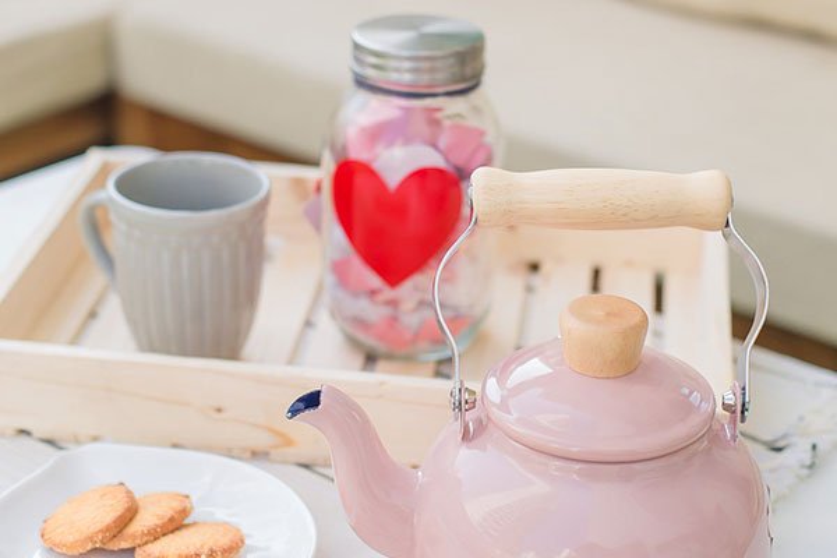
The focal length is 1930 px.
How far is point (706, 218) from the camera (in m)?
0.786
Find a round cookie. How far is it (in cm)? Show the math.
Position in the image: (152, 519)
Opposite edges: (105, 548), (189, 497)
Size in pixels = sqrt((189 - 105)**2 + (548 - 497)**2) = 98 px
True size ~ 4.5 cm
Depth = focal length * true size / size in pixels = 1930 * 4.5 / 98 = 88.6 cm
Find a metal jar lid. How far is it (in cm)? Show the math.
Position in the image: (417, 53)
Opposite edges: (355, 50), (481, 56)
Size in pixels = sqrt((481 - 355)**2 + (56 - 50)**2) = 126 px
True size ~ 6.6 cm
Depth = focal length * true size / size in pixels = 1930 * 6.6 / 126 = 101.1 cm
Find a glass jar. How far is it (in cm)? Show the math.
Position in the image: (406, 186)
Opposite edges: (395, 356), (420, 16)
Size in pixels = sqrt((420 - 395)**2 + (356 - 16)**2) = 341 px
True size ~ 18.4 cm
Depth = focal length * true size / size in pixels = 1930 * 18.4 / 341 = 104.1 cm
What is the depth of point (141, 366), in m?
0.974
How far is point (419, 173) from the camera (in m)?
1.030
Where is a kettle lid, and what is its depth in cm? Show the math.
Position in the image: (599, 389)
Opposite edges: (484, 381), (713, 398)
Size in pixels = sqrt((713 - 484)**2 + (398 - 381)**2) = 230 px
True size ~ 9.2 cm
Depth = focal length * true size / size in pixels = 1930 * 9.2 / 230 = 77.2 cm
